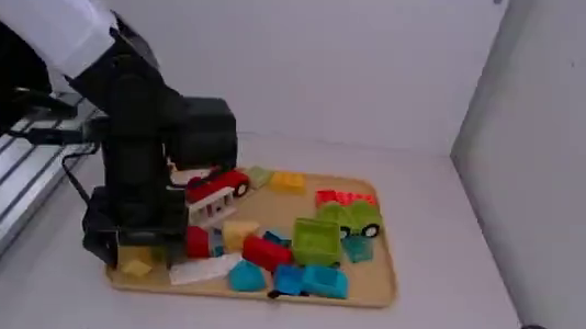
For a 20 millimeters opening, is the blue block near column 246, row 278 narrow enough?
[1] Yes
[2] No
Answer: [2] No
